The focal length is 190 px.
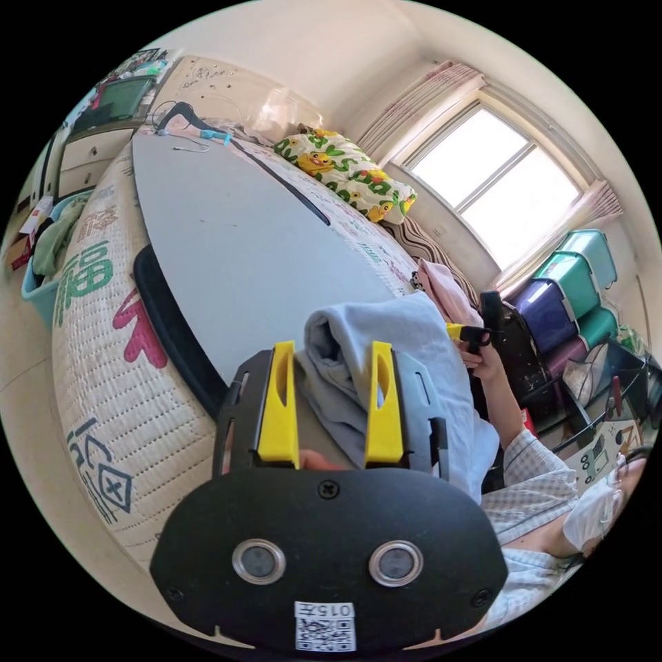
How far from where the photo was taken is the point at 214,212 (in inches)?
10.84

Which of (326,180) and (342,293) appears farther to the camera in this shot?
(326,180)

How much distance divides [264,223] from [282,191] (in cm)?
37.3

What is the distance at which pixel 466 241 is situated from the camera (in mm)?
1619

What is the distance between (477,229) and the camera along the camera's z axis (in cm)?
164.6

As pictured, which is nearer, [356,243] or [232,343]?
[232,343]

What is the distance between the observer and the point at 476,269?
5.334 feet

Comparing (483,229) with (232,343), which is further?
(483,229)

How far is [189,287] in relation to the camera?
17.6cm

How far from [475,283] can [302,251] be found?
2.05 m

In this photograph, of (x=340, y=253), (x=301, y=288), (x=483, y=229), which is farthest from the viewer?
(x=483, y=229)

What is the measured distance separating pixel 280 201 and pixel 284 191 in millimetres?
165

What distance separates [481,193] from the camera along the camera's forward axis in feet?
4.78

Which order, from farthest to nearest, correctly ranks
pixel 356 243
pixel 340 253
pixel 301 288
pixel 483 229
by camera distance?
pixel 483 229, pixel 356 243, pixel 340 253, pixel 301 288

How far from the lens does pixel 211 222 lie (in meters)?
0.25

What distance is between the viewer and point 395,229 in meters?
1.59

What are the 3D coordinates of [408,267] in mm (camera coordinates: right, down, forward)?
(434, -406, 1032)

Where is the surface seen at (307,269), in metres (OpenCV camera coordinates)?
(-0.047, -0.126, 0.340)

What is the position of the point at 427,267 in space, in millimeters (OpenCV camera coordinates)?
(422, -319, 782)

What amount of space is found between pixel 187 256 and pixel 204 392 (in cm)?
17.7

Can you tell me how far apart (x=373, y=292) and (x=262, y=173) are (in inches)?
28.23

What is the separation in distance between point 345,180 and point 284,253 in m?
1.38

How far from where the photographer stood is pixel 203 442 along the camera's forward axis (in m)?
0.12
